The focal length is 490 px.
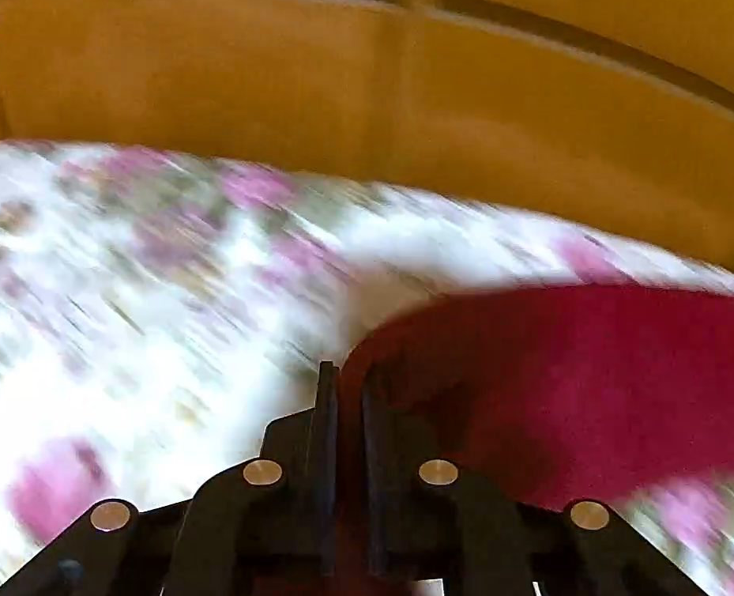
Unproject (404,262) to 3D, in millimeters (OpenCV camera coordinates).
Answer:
(24, -23, 313)

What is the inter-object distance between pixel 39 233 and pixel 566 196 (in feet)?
1.33

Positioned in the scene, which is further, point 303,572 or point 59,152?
point 59,152

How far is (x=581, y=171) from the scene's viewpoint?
1.184 feet

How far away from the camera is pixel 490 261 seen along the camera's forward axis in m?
0.32

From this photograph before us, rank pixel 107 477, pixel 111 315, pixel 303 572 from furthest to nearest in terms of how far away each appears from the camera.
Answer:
pixel 111 315
pixel 107 477
pixel 303 572

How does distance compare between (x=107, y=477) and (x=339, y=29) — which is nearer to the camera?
(x=107, y=477)

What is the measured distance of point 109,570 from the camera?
0.05m

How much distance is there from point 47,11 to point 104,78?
81mm

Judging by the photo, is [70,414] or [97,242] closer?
[70,414]

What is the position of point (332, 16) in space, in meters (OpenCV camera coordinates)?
(-0.022, -0.186, 0.287)

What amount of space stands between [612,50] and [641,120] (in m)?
0.07

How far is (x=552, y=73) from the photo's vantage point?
0.30 m

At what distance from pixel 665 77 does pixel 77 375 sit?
430mm

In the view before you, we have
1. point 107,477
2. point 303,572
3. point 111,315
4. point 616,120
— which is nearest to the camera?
point 303,572

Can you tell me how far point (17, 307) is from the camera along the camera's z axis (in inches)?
9.35

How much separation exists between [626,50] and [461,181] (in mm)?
168

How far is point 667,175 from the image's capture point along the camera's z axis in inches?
13.77

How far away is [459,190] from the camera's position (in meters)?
0.39

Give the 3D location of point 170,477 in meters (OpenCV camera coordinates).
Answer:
(-0.089, 0.084, 0.201)

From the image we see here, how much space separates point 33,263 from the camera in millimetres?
260

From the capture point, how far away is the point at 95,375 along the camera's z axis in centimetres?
22.6

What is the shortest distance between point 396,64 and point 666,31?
0.20 metres
